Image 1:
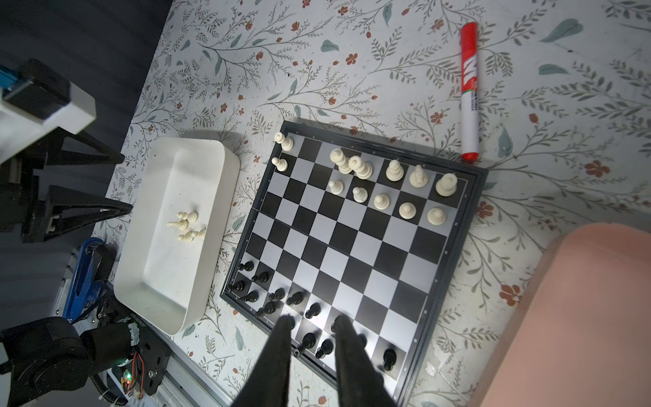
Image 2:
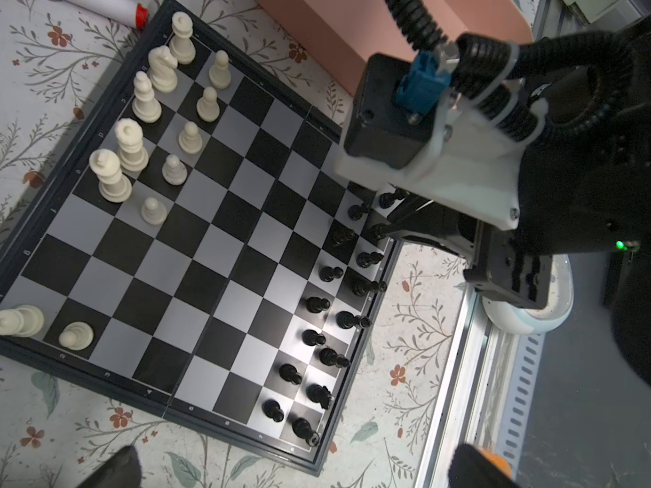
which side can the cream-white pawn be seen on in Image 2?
left
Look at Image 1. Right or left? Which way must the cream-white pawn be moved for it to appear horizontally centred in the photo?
left
